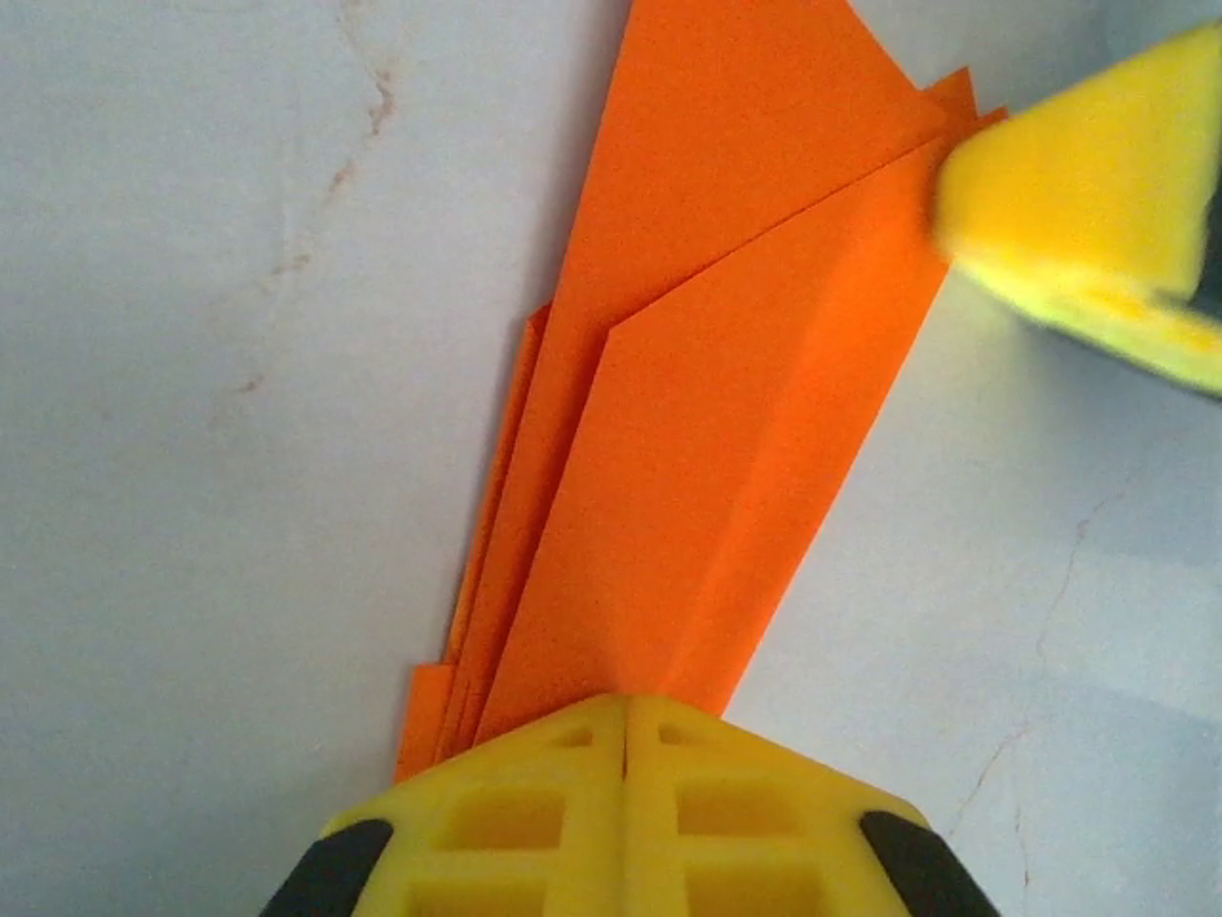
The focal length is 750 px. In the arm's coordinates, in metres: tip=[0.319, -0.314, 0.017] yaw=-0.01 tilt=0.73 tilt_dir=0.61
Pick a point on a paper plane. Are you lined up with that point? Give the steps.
Paper plane: at (728, 423)
Going straight down, the gripper lands at: (613, 731)
Gap right in the picture ≈ 0.018 m
Gap up in the picture ≈ 0.039 m
Picture right, in the arm's axes = (cos(yaw), sin(yaw)) = (cos(-0.01), sin(-0.01)) = (1.000, -0.010)
Picture up, in the arm's axes = (-sin(yaw), cos(yaw)) = (0.010, 1.000)
Move = gap right × picture right + gap up × picture up = 0.018 × (1.000, -0.010) + 0.039 × (0.010, 1.000) = (0.018, 0.039) m
Goal = tip + move = (0.319, -0.314) + (0.018, 0.039) = (0.337, -0.275) m
Distance to move = √(0.018² + 0.039²) = 0.043 m
Lined up (within 0.02 m)? 0.043 ≥ 0.02, so no
